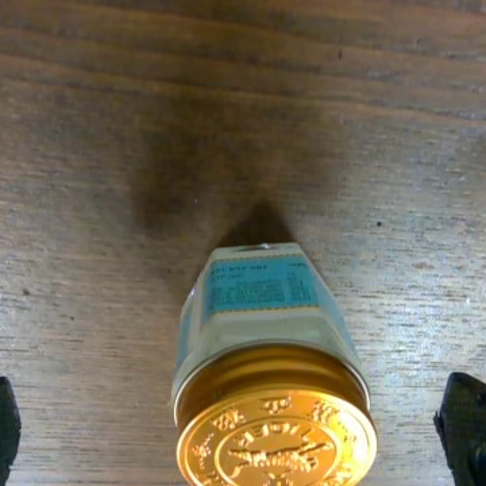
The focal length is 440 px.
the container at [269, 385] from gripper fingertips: 2.2 cm
